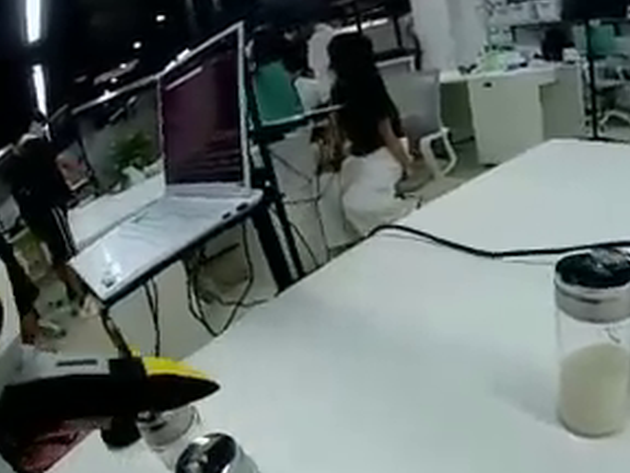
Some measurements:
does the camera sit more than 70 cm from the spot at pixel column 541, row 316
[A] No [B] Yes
A
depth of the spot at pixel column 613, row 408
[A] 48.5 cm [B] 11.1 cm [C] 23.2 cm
C
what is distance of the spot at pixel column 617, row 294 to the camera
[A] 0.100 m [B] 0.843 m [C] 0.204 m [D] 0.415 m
C
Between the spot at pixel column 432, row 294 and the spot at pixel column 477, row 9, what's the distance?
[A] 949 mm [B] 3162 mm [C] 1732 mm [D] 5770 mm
D
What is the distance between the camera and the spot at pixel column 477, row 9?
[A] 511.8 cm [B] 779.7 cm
A
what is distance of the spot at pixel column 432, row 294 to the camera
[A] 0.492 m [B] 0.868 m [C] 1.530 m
A
